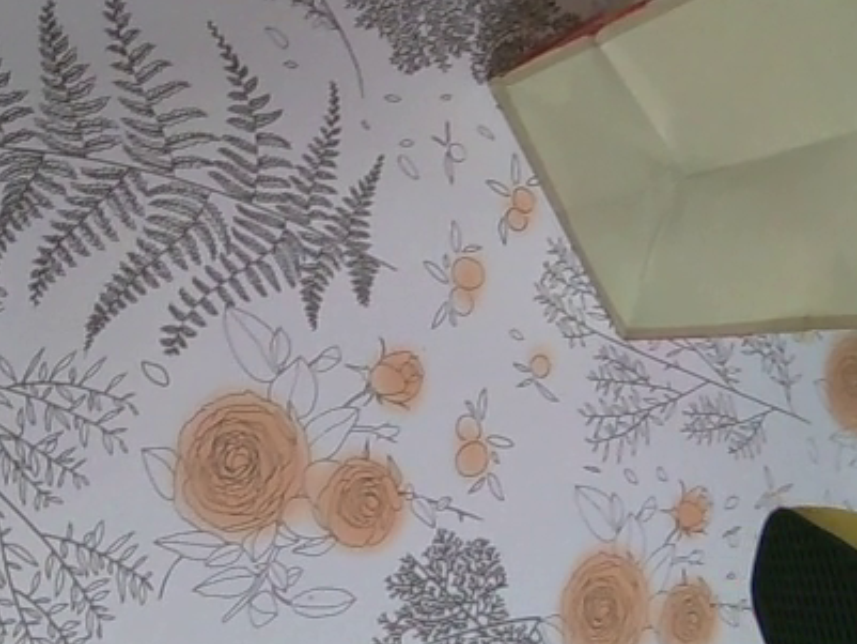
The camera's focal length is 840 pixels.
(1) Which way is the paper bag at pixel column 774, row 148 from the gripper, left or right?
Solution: Right.
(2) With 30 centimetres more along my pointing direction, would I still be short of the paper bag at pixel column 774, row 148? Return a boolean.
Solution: False
